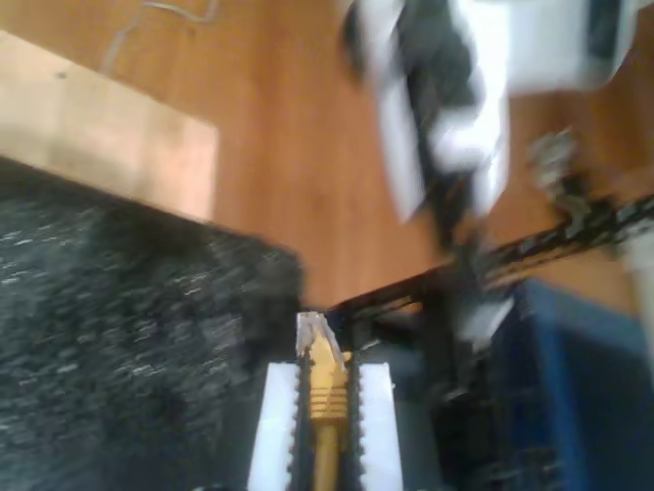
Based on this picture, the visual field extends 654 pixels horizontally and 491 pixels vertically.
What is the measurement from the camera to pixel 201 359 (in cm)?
55.3

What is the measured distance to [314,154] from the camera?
214.8 cm

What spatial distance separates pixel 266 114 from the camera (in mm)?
2062

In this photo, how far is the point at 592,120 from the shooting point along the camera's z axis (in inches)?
129.72

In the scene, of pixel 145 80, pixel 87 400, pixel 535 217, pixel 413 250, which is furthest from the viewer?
pixel 535 217

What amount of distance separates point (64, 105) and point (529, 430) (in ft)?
1.774

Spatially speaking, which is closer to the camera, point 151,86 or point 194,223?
point 194,223

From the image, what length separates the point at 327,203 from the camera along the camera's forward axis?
2.120 meters

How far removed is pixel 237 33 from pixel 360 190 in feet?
2.227

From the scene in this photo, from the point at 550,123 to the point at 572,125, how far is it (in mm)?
209

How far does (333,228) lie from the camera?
2.099 meters

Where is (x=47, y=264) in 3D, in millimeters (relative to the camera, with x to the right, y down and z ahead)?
(-221, 16, 483)

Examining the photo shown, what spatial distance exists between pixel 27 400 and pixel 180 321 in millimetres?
137

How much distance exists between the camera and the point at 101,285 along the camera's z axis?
0.507m

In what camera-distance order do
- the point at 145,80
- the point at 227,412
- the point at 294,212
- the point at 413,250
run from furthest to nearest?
the point at 413,250 > the point at 294,212 > the point at 145,80 > the point at 227,412

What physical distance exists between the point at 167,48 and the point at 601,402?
167.6cm

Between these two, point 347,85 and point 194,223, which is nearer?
point 194,223

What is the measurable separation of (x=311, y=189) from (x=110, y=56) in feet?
2.387

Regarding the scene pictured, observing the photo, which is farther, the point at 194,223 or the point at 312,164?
the point at 312,164

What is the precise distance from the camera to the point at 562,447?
490mm

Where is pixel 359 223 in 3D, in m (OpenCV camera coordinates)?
(0.087, -0.070, 2.190)

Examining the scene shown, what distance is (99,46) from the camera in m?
1.715

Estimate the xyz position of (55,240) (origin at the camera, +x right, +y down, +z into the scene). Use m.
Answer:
(-0.219, -0.002, 0.492)
